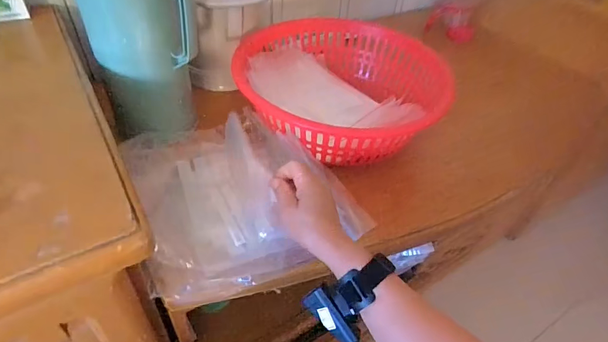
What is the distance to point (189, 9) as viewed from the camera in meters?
0.487

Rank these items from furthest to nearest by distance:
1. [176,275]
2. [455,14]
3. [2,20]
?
1. [455,14]
2. [2,20]
3. [176,275]

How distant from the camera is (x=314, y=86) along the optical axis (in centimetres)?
69.3

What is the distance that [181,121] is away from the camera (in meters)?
0.629

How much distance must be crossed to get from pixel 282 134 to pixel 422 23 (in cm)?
72.5

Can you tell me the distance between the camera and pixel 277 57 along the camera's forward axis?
70.7 cm

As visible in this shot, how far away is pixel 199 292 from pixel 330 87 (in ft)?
1.425

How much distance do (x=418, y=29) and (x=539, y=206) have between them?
675mm

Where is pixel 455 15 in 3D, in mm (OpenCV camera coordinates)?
(408, -419, 1022)

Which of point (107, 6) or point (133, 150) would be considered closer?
point (107, 6)

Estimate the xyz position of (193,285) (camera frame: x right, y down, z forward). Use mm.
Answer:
(-128, 133, 441)

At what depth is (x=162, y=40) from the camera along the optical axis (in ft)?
1.702

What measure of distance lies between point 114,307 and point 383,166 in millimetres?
423

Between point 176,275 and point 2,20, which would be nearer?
point 176,275

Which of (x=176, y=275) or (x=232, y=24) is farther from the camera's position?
(x=232, y=24)

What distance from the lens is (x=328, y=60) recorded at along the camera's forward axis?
0.781 meters

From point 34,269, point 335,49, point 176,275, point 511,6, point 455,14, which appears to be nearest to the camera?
point 34,269

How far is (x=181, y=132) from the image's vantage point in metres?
0.620

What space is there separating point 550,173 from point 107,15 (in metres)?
1.189

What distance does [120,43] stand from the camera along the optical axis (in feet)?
1.658

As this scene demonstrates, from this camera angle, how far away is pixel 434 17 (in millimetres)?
1040

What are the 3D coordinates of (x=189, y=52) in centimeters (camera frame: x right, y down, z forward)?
(-16.1, -16.7, 53.4)

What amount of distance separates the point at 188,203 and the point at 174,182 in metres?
0.045
